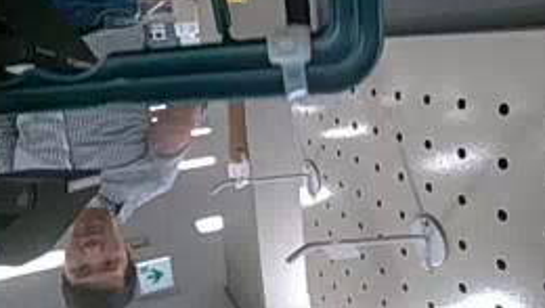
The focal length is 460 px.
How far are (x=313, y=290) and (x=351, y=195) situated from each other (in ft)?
0.55

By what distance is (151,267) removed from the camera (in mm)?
3419

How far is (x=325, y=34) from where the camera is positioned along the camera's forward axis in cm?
8.7

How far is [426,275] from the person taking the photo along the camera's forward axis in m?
0.31

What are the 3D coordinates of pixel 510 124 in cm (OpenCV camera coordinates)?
(12.0, -1.5, 22.5)

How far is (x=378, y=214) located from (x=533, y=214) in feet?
0.47

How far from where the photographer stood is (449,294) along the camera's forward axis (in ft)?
0.96

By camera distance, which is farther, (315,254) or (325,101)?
(315,254)

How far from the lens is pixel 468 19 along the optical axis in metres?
0.27

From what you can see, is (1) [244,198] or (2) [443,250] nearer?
(2) [443,250]

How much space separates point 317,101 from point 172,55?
32.9cm

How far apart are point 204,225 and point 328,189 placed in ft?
10.60

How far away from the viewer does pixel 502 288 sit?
25.1 cm

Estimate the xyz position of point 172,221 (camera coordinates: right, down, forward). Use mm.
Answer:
(-756, 509, 3525)

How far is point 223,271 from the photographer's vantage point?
359.9 cm

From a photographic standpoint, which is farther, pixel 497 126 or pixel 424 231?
pixel 424 231

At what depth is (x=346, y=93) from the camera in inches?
14.43
